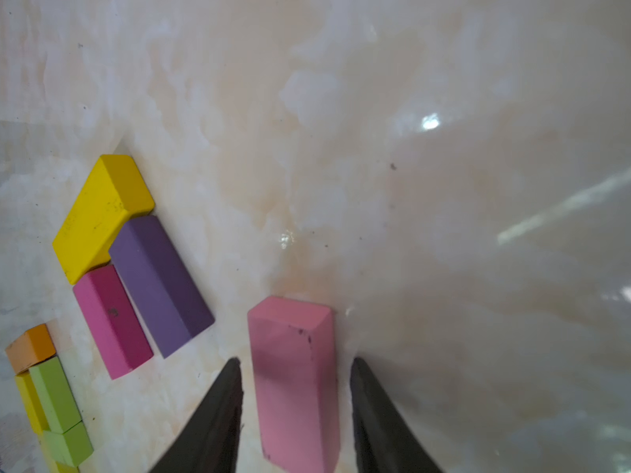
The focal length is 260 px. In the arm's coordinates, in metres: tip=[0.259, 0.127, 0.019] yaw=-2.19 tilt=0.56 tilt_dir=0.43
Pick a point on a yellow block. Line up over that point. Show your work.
Yellow block: at (35, 414)
Going straight down, the gripper lands at: (303, 379)
Error right in the picture ≈ -0.305 m
Error up in the picture ≈ -0.156 m
Picture right, in the arm's axes = (cos(yaw), sin(yaw)) = (cos(-2.19), sin(-2.19)) = (-0.580, -0.814)
Picture up, in the arm's axes = (-sin(yaw), cos(yaw)) = (0.814, -0.580)
Move = error right × picture right + error up × picture up = -0.305 × (-0.580, -0.814) + (-0.156) × (0.814, -0.580) = (0.050, 0.339) m
New position = tip + move = (0.259, 0.127) + (0.050, 0.339) = (0.309, 0.466) m
Length of the move = √(0.050² + 0.339²) = 0.343 m
Already lined up (within 0.02 m)? 0.343 ≥ 0.02, so no
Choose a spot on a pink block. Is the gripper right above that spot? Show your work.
Pink block: at (124, 349)
Going straight down, the gripper lands at: (303, 379)
Error right in the picture ≈ -0.118 m
Error up in the picture ≈ -0.026 m, ignoring height (the point only appears above the landing spot because of the viewpoint)
Picture right, in the arm's axes = (cos(yaw), sin(yaw)) = (cos(-2.19), sin(-2.19)) = (-0.580, -0.814)
Picture up, in the arm's axes = (-sin(yaw), cos(yaw)) = (0.814, -0.580)
Move = error right × picture right + error up × picture up = -0.118 × (-0.580, -0.814) + (-0.026) × (0.814, -0.580) = (0.047, 0.111) m
New position = tip + move = (0.259, 0.127) + (0.047, 0.111) = (0.306, 0.238) m
Length of the move = √(0.047² + 0.111²) = 0.121 m
Lined up (within 0.02 m)? 0.121 ≥ 0.02, so no
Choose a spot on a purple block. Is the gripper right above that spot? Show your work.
Purple block: at (169, 301)
Going straight down, the gripper lands at: (303, 379)
Error right in the picture ≈ -0.068 m
Error up in the picture ≈ 0.014 m
Picture right, in the arm's axes = (cos(yaw), sin(yaw)) = (cos(-2.19), sin(-2.19)) = (-0.580, -0.814)
Picture up, in the arm's axes = (-sin(yaw), cos(yaw)) = (0.814, -0.580)
Move = error right × picture right + error up × picture up = -0.068 × (-0.580, -0.814) + 0.014 × (0.814, -0.580) = (0.051, 0.047) m
New position = tip + move = (0.259, 0.127) + (0.051, 0.047) = (0.310, 0.174) m
Length of the move = √(0.051² + 0.047²) = 0.069 m
Lined up (within 0.02 m)? 0.069 ≥ 0.02, so no
